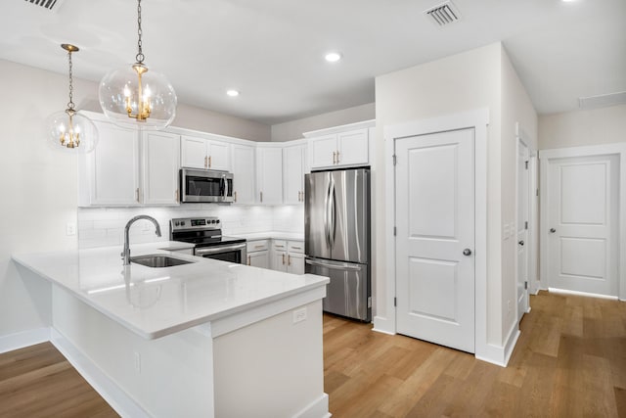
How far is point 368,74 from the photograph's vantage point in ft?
11.6

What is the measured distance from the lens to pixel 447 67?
308cm

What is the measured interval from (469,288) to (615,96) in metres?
3.42

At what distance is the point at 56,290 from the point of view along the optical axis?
3.31 metres

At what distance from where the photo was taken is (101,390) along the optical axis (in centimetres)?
247

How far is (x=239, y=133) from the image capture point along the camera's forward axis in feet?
17.4

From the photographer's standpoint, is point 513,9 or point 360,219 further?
point 360,219

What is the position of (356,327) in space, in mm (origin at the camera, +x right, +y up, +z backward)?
(479, -1303, -3707)

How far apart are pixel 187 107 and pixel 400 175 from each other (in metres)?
3.03

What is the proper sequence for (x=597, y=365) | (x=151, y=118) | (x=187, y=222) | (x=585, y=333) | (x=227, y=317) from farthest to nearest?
(x=187, y=222) → (x=585, y=333) → (x=597, y=365) → (x=151, y=118) → (x=227, y=317)

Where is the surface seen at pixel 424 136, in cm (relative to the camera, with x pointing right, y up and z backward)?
(107, 69, -323)

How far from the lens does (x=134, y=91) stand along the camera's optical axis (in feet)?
6.40

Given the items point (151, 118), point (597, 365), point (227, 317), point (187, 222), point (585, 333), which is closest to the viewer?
point (227, 317)

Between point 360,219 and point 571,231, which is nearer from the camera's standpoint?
point 360,219

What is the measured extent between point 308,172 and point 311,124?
989 mm

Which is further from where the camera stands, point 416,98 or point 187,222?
point 187,222

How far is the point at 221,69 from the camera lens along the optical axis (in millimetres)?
3398

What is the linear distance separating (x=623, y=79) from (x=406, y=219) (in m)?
2.94

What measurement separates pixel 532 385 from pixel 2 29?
4.84 metres

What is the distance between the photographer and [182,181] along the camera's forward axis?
416 cm

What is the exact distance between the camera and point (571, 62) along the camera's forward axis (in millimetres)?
3262

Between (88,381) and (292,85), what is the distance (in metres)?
3.38

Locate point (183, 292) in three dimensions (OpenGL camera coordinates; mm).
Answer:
(-686, -440, -1782)
